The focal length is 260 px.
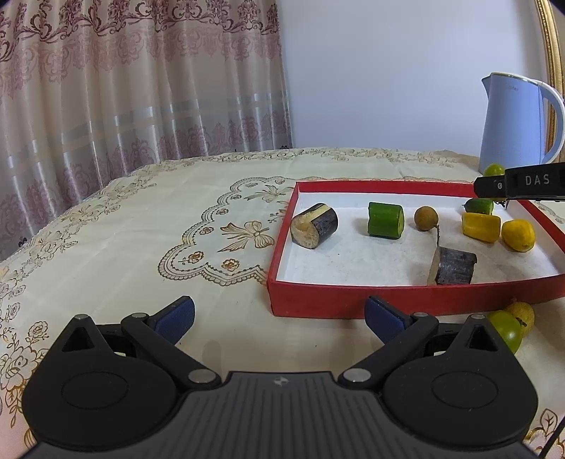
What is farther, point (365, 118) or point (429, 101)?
point (365, 118)

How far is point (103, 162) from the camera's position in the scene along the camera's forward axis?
689 millimetres

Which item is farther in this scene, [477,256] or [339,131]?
[339,131]

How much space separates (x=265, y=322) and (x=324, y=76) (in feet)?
4.090

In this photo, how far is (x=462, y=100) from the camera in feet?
2.695

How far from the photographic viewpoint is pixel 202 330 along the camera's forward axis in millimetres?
175

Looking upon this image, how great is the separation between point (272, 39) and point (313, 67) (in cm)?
27.0

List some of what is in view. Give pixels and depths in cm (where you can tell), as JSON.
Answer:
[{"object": "green tomato", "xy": [507, 330]}, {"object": "yellow fruit", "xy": [522, 312]}, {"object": "tray", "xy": [390, 297]}, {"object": "brown round fruit", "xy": [426, 219], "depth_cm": 24.7}]

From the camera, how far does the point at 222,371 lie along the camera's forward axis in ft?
0.468

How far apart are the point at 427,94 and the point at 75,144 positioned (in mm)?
1335

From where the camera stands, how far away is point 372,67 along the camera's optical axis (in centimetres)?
96.3

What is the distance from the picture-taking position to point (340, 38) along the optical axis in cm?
95.5

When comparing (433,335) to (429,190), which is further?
(429,190)

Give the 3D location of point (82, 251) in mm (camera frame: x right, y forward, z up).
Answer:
(-273, 291, -23)

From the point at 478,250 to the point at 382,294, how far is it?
15.5 centimetres

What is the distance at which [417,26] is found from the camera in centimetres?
74.9

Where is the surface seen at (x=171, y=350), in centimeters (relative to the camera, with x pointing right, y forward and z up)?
(-3.4, 7.2, -3.6)

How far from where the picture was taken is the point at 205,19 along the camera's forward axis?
751mm
